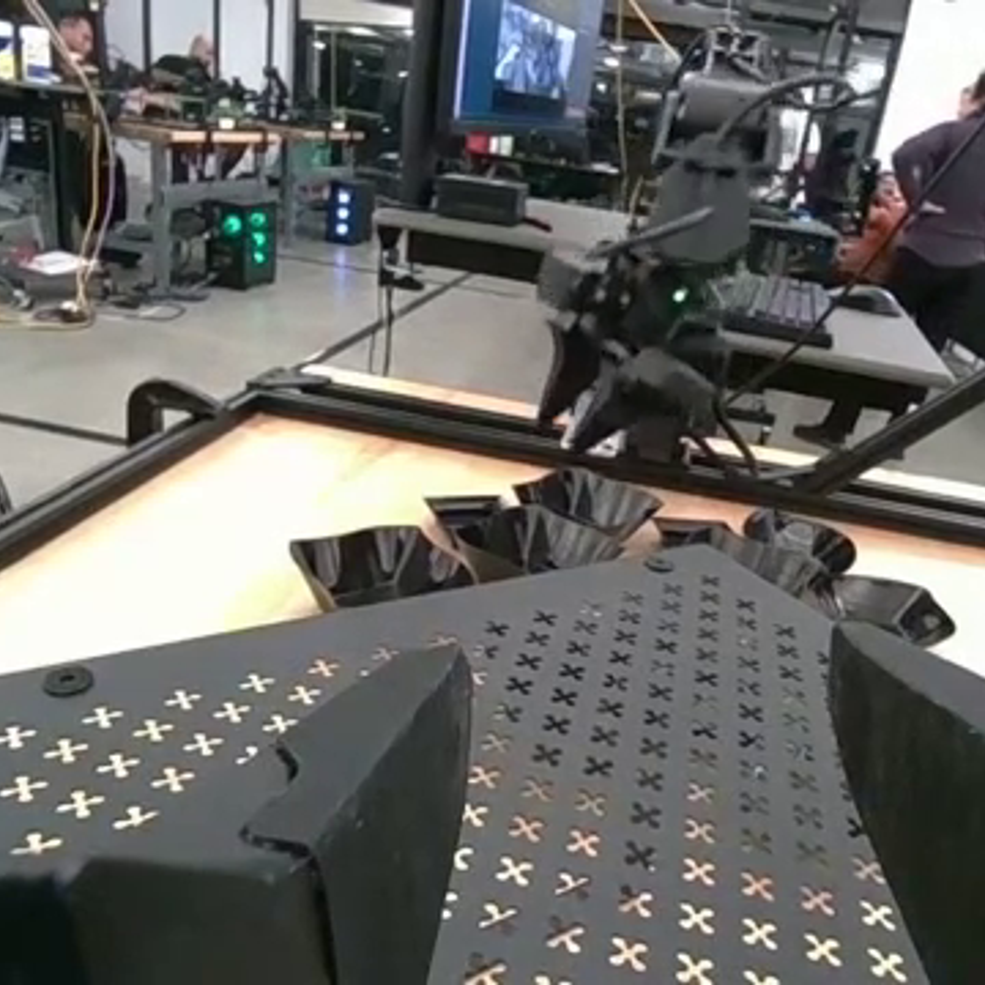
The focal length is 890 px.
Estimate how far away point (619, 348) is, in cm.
62.5
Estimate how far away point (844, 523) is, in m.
0.792
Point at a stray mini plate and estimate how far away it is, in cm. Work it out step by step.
Position in the image: (373, 565)
Edges: (306, 577), (446, 553)
Apparent size = sqrt((446 - 306)^2 + (577 - 553)^2) = 142 px
True size ≈ 8.6 cm
Depth = focal length * true size / apparent size = 890 * 8.6 / 142 = 53.9 cm
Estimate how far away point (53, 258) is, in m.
4.277
